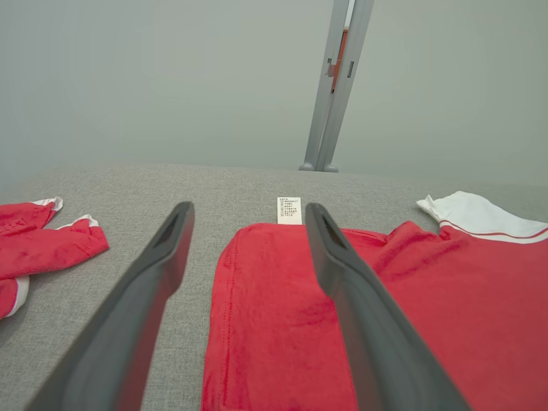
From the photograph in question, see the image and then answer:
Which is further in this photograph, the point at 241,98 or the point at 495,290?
the point at 241,98

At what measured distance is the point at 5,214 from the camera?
0.26 m

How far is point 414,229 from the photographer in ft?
0.98

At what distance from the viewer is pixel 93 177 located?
1.202 feet

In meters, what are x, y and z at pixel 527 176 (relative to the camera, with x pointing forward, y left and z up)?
(0.848, -0.718, 0.084)

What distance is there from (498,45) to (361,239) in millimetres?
657

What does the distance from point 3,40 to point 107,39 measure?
240 millimetres

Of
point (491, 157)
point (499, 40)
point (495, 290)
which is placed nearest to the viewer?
point (495, 290)

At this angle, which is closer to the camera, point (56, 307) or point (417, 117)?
point (56, 307)

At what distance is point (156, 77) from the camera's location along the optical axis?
603mm

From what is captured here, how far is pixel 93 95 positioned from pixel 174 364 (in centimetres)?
67.1

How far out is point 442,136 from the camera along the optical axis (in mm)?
756

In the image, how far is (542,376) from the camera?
216mm

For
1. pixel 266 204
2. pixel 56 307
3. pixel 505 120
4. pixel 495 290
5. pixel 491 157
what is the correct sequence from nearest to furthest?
1. pixel 56 307
2. pixel 495 290
3. pixel 266 204
4. pixel 505 120
5. pixel 491 157

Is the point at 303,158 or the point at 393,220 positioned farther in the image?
the point at 303,158

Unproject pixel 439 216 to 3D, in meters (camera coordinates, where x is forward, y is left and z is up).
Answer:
(0.364, -0.202, -0.012)

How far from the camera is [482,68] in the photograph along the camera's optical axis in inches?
26.16

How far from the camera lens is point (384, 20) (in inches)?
23.25

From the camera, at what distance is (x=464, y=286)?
27.1 cm

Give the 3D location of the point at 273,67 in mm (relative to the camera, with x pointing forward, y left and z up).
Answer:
(619, 1, 313)

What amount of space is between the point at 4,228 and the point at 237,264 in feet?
0.78

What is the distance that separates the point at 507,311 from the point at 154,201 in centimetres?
36.5

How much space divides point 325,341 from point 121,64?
2.217ft
